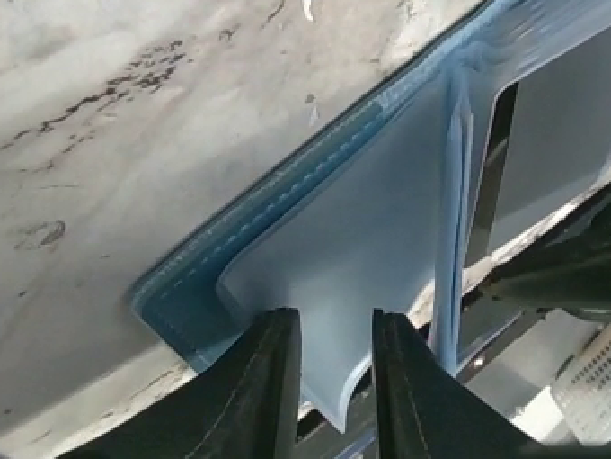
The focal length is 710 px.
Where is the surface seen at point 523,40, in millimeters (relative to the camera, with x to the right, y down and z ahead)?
(44, -38, 140)

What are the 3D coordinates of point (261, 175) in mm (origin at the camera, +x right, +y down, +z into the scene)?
(-8, -10, 128)

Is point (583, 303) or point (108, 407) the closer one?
point (108, 407)

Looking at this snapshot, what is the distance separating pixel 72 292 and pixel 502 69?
9.0cm

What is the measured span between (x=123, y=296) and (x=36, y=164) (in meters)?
0.038

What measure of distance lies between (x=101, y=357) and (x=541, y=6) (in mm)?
112

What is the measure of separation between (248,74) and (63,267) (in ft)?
0.131

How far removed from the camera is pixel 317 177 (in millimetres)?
137

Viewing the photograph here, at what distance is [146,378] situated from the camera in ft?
0.492

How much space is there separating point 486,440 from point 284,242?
0.066 m

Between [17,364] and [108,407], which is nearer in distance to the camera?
[17,364]

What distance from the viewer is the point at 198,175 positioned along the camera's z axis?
0.116 metres

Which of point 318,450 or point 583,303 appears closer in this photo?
point 583,303

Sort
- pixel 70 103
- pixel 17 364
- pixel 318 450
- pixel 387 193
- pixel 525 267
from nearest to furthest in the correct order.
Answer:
1. pixel 70 103
2. pixel 17 364
3. pixel 387 193
4. pixel 525 267
5. pixel 318 450

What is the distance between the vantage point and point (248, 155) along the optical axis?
0.122m

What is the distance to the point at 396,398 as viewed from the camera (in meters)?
0.096

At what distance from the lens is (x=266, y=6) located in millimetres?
100

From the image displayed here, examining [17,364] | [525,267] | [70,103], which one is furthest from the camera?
[525,267]

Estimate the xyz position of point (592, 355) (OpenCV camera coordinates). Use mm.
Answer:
(401, 176, 951)

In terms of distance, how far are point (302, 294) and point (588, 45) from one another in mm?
84

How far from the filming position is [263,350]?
0.118 m

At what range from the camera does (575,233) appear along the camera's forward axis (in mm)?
387

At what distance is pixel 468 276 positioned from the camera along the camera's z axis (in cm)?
28.3
